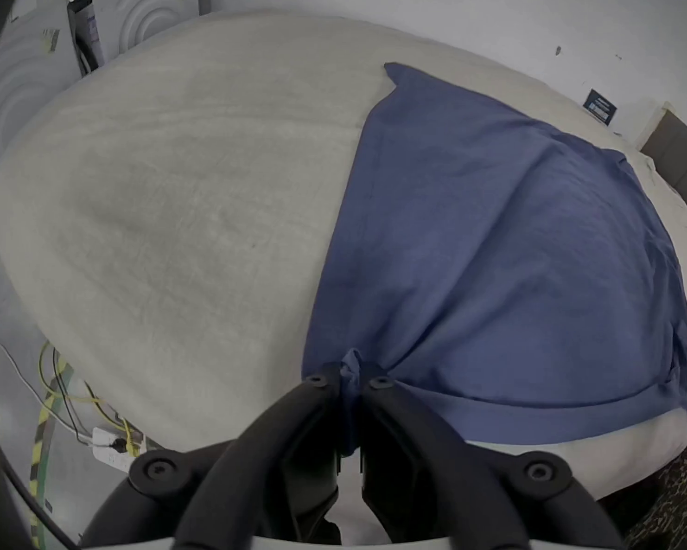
how far away is the point at (458, 47) from the camera in this shot
I need it in cm.
Answer:
68.7 centimeters
Give me the range from the camera to the point at (524, 246). I need it in cm.
Answer:
18.3 centimeters
Can you tell if the point at (422, 432) is closer to the camera than the point at (378, 50)? True or false?
Answer:
true
